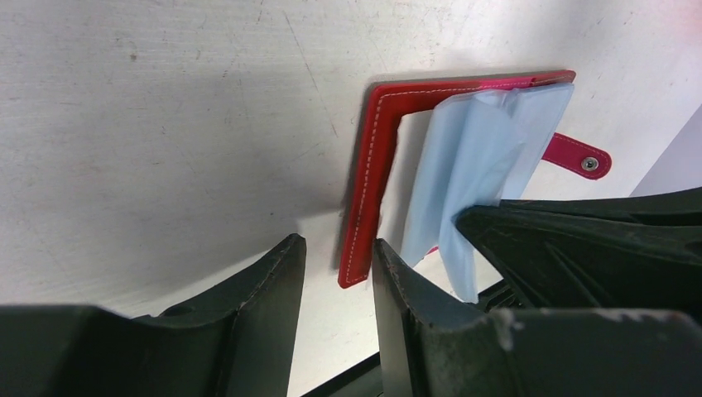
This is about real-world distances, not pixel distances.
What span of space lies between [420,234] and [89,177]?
0.465ft

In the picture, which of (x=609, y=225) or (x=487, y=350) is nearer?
(x=487, y=350)

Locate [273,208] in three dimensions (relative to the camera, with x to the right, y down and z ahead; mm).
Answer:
(-29, 2, 139)

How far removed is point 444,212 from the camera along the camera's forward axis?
167 mm

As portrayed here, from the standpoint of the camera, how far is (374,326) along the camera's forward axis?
0.271 m

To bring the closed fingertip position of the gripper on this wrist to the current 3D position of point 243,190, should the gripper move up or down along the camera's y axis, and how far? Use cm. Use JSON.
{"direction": "up", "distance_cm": 2.1}

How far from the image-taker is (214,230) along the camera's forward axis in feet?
0.422

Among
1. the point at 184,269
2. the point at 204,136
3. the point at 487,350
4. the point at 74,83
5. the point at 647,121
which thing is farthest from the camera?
the point at 647,121

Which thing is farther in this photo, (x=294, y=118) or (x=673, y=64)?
(x=673, y=64)

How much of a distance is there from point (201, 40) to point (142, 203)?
51 millimetres

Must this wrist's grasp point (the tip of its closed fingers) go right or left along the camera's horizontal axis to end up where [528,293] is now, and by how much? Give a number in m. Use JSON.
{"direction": "right", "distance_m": 0.083}

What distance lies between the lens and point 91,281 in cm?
11.2

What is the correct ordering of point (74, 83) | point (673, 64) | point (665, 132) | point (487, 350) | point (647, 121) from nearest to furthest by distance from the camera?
point (487, 350)
point (74, 83)
point (673, 64)
point (647, 121)
point (665, 132)

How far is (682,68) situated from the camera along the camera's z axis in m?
0.347

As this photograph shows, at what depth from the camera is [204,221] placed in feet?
0.405

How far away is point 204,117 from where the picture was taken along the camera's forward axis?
4.04 inches

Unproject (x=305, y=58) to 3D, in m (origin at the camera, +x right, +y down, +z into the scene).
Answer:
(-0.014, -0.045, 0.110)

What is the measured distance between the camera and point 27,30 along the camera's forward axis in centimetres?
7.1

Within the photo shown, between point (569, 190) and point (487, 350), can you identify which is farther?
point (569, 190)

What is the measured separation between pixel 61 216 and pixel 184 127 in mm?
40

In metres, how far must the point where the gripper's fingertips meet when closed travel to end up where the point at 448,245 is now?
0.060

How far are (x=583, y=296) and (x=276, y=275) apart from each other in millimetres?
121

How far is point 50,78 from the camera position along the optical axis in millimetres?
78

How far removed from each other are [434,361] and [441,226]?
0.421 feet

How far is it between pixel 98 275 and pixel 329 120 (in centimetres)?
9.1

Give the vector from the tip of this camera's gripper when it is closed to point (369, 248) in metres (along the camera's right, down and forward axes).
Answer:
(0.016, 0.007, 0.042)

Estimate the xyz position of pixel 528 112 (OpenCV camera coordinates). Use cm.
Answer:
(9.4, -4.7, 18.7)
